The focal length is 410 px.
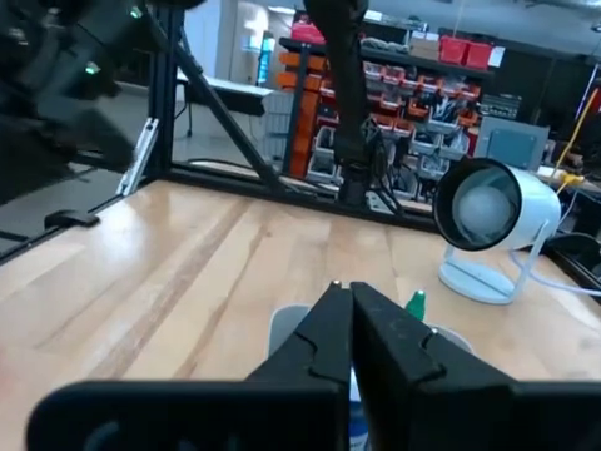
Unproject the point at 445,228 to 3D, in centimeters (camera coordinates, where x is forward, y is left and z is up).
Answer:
(49.4, -17.8, -0.4)

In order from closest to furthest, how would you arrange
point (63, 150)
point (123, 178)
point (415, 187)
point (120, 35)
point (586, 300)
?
point (63, 150)
point (120, 35)
point (586, 300)
point (123, 178)
point (415, 187)

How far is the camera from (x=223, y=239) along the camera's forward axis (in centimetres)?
55.7

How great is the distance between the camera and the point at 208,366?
0.330 metres

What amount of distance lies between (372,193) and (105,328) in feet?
1.710

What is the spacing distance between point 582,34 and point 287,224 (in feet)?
14.977

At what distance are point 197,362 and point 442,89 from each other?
2103 millimetres

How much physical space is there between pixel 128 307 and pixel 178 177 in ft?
1.303

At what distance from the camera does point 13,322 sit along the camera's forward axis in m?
0.340

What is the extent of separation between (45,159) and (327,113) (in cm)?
229.0

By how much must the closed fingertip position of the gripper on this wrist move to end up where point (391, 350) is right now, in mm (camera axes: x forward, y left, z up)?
(-40, -2, -2)

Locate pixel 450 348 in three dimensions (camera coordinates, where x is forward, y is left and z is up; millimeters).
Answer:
(68, -25, -21)

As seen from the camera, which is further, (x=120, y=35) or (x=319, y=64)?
(x=319, y=64)

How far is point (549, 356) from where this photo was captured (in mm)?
419

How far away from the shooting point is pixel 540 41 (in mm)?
3878

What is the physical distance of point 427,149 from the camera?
2.133 m

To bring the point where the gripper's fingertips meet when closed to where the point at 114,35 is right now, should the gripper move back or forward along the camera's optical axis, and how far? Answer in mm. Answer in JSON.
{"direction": "forward", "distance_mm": 190}

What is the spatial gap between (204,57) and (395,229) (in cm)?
429.8

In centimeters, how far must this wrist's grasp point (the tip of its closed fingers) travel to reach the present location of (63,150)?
24.4

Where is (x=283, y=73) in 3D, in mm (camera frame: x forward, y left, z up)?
(2613, 106, 975)

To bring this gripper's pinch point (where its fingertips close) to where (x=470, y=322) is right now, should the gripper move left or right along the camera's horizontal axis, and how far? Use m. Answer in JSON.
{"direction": "right", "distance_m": 0.181}

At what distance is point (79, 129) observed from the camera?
0.233 meters

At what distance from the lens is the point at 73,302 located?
0.377 metres

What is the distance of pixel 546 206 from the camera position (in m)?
0.470

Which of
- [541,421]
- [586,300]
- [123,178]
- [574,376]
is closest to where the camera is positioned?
[541,421]

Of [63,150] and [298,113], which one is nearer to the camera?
[63,150]
